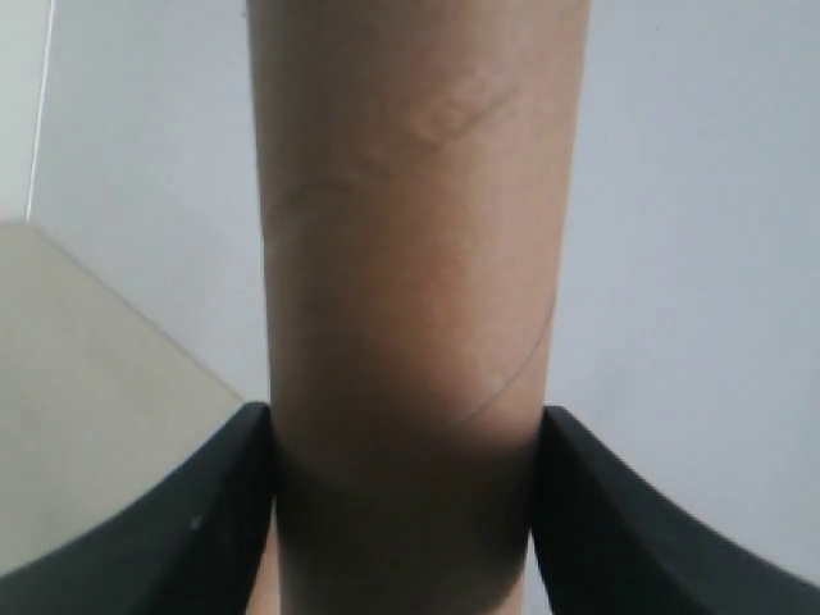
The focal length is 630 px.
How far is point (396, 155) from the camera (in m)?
0.08
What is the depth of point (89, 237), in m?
0.86
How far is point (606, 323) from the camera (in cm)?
49.2
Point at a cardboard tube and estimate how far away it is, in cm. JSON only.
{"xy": [417, 118], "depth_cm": 8.0}
